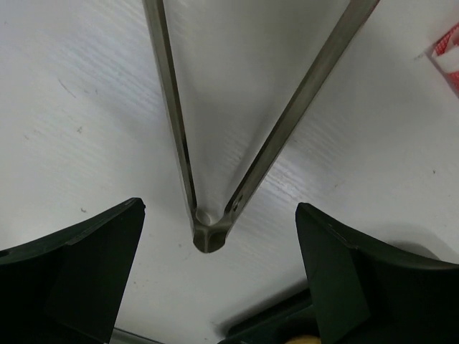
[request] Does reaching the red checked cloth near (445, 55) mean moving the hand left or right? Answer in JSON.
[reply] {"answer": "right"}
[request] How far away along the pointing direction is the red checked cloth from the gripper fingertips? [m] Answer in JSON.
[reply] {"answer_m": 0.036}
